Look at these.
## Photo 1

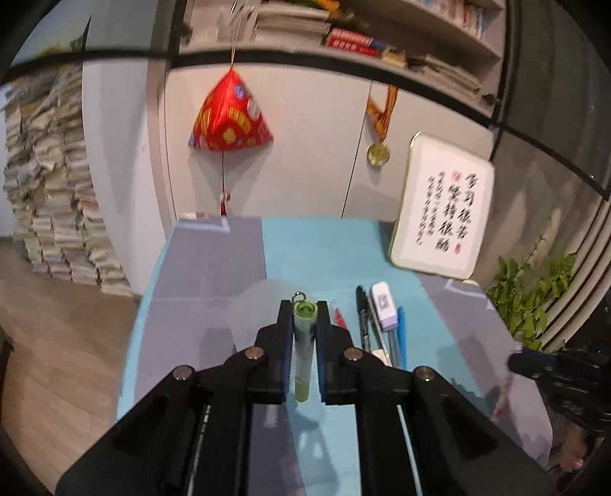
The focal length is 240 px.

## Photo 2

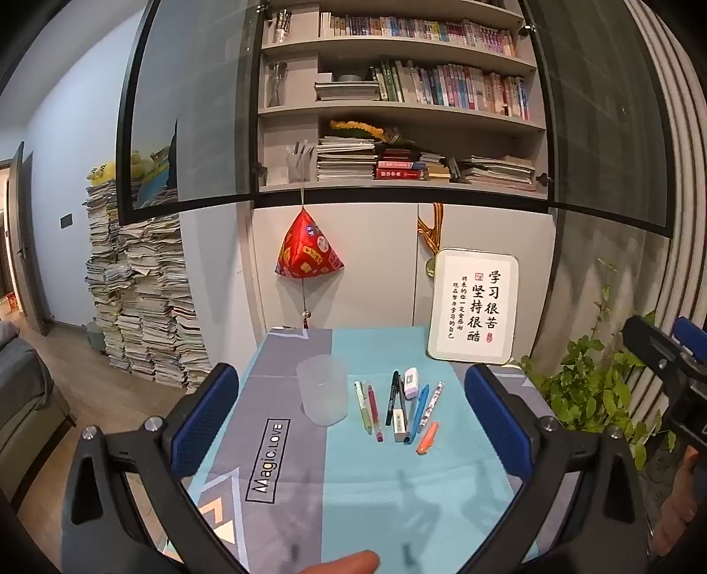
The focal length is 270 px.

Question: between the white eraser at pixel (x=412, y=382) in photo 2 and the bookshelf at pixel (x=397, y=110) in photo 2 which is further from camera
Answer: Probably the bookshelf.

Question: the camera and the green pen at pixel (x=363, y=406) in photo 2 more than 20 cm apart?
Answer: Yep.

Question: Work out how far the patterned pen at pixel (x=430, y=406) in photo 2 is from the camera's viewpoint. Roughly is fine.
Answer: Approximately 42 cm.

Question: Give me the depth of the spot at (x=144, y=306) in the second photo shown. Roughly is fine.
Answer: The camera is 98 cm from the spot at (x=144, y=306) in the second photo shown.

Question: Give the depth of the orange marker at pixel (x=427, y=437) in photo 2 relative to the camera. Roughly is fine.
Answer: 35 cm, roughly.

